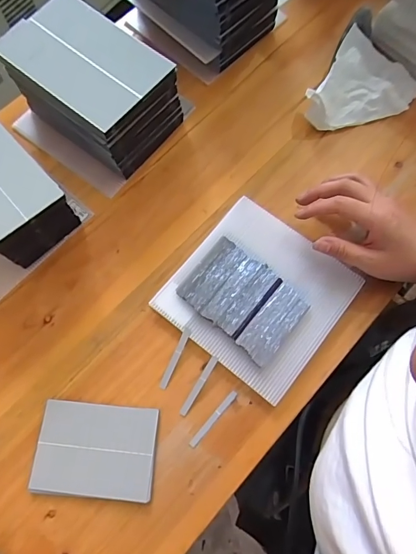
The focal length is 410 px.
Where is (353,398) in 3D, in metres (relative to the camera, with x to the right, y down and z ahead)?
(0.124, 0.104, 0.352)

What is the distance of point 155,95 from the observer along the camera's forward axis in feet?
1.358

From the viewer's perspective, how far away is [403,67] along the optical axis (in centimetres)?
49.9

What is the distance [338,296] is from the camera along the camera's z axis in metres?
0.420

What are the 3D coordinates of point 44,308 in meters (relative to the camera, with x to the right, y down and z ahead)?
(-0.172, 0.033, 0.435)

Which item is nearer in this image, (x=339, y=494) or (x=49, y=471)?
(x=339, y=494)

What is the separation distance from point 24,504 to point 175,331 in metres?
0.206

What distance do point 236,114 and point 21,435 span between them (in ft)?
1.367

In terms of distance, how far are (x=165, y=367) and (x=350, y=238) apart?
0.240 meters

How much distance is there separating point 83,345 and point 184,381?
0.110 m

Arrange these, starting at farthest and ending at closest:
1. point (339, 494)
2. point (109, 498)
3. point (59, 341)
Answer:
point (59, 341)
point (109, 498)
point (339, 494)

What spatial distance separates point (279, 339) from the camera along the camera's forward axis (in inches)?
15.90

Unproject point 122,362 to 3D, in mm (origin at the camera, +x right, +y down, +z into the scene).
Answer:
(-87, 86, 418)

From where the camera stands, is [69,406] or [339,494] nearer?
[339,494]

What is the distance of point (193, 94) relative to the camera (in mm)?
501

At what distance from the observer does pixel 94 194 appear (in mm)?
469

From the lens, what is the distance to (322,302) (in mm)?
417

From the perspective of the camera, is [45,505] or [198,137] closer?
[45,505]

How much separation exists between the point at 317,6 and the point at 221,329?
0.436 metres

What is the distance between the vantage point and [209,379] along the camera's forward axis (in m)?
0.408

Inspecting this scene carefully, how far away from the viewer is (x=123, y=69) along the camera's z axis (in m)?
0.456

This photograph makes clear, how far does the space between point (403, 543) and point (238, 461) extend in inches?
7.27

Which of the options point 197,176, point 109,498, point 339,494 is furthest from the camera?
point 197,176
